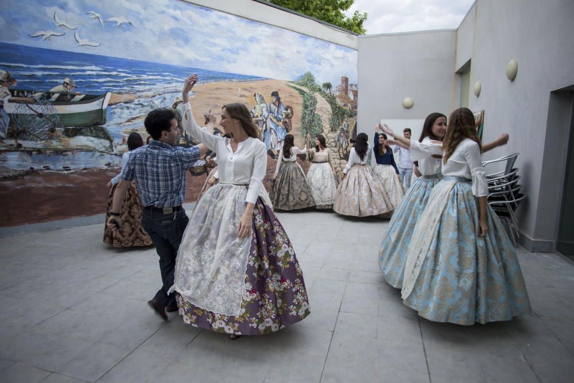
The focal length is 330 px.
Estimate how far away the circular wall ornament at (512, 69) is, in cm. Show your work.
Opposite edges: (514, 59), (510, 81)
Real size ≈ 34.5 cm
Size in pixels = √((514 − 510)² + (81 − 59)²) = 22 px
Distance = focal length × real size / size in pixels = 330 × 34.5 / 22 = 517.5 cm
